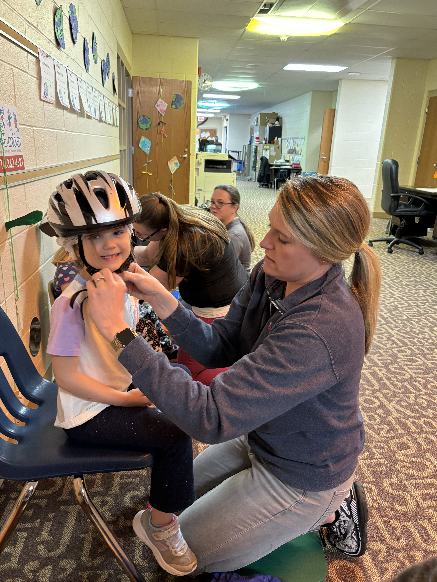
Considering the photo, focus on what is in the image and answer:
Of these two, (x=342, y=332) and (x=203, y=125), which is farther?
(x=203, y=125)

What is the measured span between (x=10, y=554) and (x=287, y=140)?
14.7m

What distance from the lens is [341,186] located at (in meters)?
1.03

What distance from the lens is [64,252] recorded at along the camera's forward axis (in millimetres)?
1918

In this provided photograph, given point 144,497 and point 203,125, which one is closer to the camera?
point 144,497

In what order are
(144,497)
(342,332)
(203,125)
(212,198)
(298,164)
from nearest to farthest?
(342,332) < (144,497) < (212,198) < (298,164) < (203,125)

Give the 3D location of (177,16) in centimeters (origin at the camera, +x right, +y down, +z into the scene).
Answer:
(-54, -360, 542)

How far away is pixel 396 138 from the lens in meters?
7.97

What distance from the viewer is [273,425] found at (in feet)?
3.54

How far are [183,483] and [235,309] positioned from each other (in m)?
0.56

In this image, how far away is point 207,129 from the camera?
28209 millimetres

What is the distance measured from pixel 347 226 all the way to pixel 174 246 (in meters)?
1.02

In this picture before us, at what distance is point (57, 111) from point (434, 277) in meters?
4.27

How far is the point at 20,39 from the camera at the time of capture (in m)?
1.51

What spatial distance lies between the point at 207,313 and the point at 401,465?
1.15 m

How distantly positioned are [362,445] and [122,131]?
531 cm

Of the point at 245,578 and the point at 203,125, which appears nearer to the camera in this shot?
the point at 245,578

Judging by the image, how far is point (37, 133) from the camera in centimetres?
174

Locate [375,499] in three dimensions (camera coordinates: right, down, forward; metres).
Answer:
(0.62, 0.83, 1.64)

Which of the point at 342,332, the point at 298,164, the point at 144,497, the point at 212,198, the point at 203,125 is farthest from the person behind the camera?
the point at 203,125

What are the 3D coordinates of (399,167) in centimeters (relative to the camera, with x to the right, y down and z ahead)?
(362, -247, 828)

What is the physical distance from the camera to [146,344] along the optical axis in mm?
972

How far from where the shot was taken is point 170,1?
16.0 ft
